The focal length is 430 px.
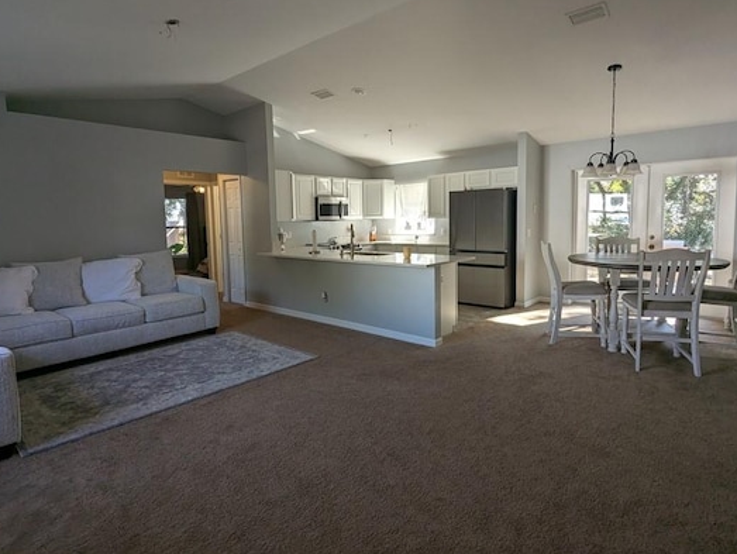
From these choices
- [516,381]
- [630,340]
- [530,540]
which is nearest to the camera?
[530,540]

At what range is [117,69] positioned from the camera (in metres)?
3.98

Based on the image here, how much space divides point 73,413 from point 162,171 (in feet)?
11.3

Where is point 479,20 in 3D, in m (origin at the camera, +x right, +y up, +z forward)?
(0.91, 2.09, 3.37)

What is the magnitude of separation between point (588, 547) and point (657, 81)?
4273 mm

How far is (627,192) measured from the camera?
19.4 ft

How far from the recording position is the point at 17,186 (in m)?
4.31

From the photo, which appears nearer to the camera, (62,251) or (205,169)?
(62,251)

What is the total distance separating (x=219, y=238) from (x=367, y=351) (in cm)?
404

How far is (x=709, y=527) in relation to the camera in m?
1.89

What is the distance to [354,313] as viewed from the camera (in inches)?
202

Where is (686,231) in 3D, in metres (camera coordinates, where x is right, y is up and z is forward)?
(4.10, 0.59, 5.54)

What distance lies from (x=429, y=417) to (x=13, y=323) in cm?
351

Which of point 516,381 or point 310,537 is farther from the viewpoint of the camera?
point 516,381

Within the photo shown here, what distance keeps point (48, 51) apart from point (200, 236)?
629cm

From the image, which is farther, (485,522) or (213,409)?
(213,409)

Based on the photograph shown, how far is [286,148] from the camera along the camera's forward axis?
23.4 feet

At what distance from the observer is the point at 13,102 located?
451 cm

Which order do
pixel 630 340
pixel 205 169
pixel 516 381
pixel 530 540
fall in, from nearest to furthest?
pixel 530 540 < pixel 516 381 < pixel 630 340 < pixel 205 169

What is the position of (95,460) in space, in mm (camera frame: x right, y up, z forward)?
(-1552, -1033, 2463)

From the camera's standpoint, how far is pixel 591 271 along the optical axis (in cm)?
641

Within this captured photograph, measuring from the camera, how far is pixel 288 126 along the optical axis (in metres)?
6.77

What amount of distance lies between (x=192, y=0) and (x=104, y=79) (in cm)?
216
